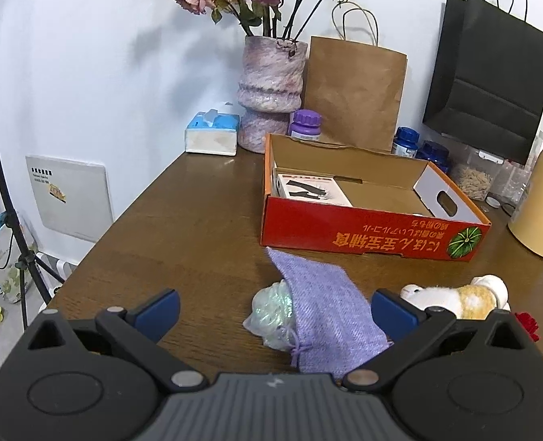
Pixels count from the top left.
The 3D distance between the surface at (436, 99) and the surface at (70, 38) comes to 964 millimeters.
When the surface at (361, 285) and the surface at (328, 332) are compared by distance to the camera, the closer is the surface at (328, 332).
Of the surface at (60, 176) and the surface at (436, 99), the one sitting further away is the surface at (60, 176).
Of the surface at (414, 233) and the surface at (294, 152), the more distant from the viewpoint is the surface at (294, 152).
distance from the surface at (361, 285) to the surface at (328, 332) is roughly 125 millimeters
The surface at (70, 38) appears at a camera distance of 591 millimeters.
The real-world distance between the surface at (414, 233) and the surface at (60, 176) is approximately 1049 millimeters.
